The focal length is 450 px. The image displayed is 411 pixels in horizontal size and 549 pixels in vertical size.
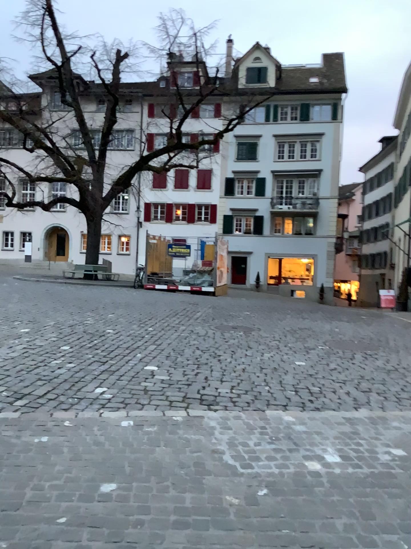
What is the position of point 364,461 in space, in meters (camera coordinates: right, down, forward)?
(1.11, 1.34, 3.14)

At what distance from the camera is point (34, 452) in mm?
2975

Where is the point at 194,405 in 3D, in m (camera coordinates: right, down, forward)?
(-0.09, 1.27, 4.18)

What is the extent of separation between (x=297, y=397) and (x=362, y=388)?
2.70 ft

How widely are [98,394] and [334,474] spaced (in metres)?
2.34

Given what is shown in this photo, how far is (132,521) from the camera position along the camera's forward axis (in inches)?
89.2

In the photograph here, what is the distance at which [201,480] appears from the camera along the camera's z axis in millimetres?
2693

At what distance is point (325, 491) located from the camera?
2686 mm

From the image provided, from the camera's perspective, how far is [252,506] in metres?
2.46

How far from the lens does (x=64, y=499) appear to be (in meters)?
2.40

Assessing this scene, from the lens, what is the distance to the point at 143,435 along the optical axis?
3355mm

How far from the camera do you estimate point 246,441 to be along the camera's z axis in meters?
3.35

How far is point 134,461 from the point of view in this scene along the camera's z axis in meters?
2.91

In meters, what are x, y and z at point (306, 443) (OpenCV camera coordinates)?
(0.76, 1.31, 3.38)
